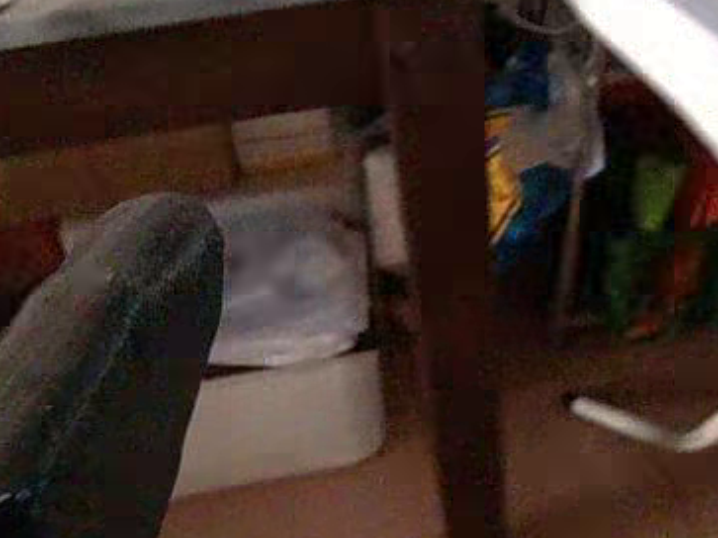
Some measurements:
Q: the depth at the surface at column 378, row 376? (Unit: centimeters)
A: Approximately 96.0cm
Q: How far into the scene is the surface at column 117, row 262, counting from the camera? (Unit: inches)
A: Approximately 3.2in
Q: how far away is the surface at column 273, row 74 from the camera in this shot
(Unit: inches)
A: Approximately 18.6in
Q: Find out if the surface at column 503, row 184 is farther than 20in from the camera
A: Yes
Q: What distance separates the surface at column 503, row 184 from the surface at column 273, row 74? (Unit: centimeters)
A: Approximately 40.9cm
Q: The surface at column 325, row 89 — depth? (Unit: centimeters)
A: Approximately 48.5cm
